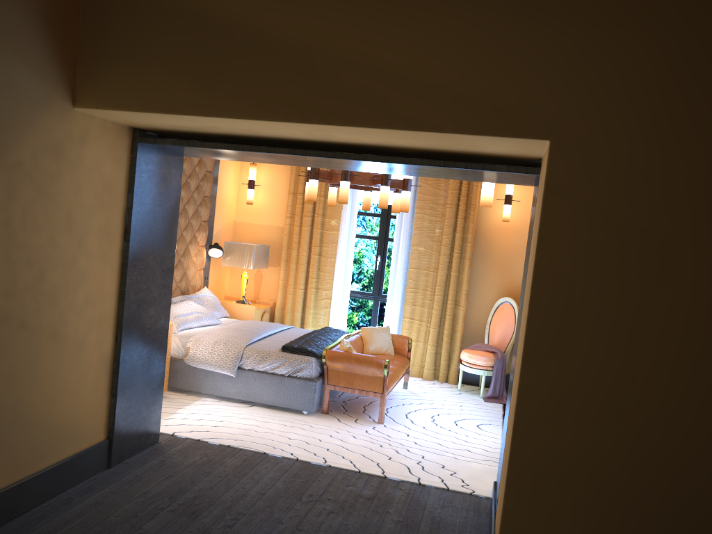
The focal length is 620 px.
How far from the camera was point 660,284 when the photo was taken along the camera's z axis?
106 inches

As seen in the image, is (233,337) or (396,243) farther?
(396,243)

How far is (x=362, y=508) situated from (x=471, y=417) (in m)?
2.55

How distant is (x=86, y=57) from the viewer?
10.8ft

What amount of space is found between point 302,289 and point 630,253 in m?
5.53

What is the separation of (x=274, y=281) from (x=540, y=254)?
573 centimetres

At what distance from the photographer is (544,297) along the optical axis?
2812 millimetres

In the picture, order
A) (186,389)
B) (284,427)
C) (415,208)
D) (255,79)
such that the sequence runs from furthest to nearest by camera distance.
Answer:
(415,208) > (186,389) > (284,427) > (255,79)

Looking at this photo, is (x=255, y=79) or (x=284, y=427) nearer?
(x=255, y=79)

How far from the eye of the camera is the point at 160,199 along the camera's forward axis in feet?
13.8

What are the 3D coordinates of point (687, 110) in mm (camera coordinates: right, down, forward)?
(1420, -727, 2642)

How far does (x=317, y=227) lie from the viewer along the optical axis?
7.83 meters

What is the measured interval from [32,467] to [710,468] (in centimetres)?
339

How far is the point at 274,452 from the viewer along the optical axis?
15.1 ft

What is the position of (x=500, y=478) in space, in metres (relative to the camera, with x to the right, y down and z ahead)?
(0.80, 1.10, 3.42)

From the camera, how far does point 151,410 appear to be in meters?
4.42

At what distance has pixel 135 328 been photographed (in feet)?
13.4

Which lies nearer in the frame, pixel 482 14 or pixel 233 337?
pixel 482 14

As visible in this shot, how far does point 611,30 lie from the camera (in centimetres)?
270

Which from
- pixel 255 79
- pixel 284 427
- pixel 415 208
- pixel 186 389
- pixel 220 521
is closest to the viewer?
pixel 255 79

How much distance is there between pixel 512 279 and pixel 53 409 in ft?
17.9

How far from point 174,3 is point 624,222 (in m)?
2.46

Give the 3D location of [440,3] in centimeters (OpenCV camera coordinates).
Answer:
(39, -128, 286)
